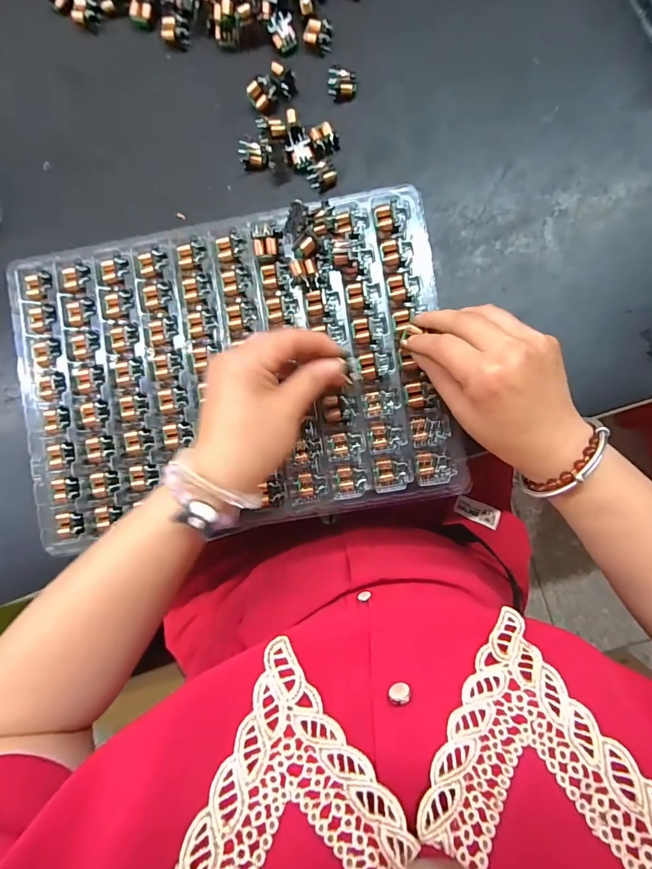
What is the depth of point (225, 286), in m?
0.307
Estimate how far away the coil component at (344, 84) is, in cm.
35.1
